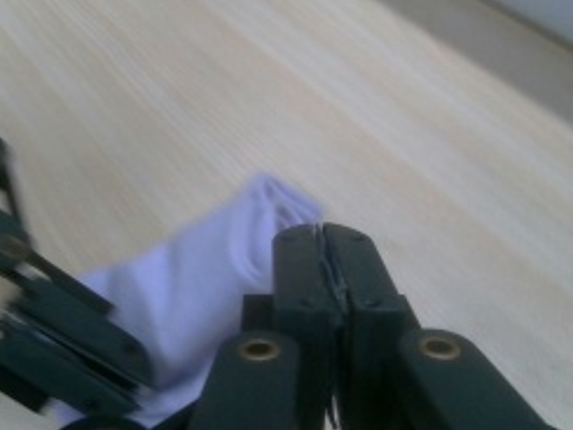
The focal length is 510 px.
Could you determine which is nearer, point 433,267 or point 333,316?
point 333,316

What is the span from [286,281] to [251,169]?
11.7 centimetres

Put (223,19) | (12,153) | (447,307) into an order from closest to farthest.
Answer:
(447,307) < (12,153) < (223,19)

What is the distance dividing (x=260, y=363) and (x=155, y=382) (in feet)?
0.188

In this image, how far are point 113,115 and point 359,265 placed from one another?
0.536 ft

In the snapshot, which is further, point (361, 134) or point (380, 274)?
point (361, 134)

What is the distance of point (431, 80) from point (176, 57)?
0.110 meters

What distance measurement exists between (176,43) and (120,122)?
0.048 meters

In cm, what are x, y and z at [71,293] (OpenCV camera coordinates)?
(-5.3, 1.9, 12.2)

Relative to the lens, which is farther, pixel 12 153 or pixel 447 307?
pixel 12 153

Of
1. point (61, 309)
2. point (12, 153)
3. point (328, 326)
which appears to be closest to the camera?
point (328, 326)

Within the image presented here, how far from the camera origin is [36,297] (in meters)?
0.115

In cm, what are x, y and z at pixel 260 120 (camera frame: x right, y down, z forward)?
(-1.0, -3.8, 20.4)

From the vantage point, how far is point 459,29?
0.216 metres

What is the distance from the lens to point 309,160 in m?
0.191

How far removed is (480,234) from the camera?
0.168 m

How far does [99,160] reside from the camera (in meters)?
0.203

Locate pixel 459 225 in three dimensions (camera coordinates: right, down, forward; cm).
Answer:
(5.7, 0.4, 17.1)

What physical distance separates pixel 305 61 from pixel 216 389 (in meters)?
0.180

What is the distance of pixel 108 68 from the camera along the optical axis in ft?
0.752

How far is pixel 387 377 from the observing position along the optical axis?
7.1 cm

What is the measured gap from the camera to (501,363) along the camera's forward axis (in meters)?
0.147

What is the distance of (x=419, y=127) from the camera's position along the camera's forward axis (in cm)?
19.3
